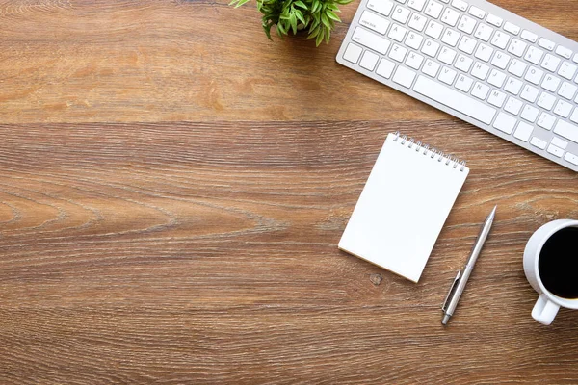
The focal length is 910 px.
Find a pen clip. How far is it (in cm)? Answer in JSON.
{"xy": [451, 291], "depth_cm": 96.0}
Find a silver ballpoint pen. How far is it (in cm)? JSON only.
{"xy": [466, 270], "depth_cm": 95.2}
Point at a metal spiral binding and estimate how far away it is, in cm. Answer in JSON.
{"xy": [431, 151], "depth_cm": 95.6}
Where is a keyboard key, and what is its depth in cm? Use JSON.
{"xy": [455, 99], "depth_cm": 95.5}
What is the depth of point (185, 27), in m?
0.97
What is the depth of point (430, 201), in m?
0.96
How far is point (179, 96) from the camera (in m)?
0.97
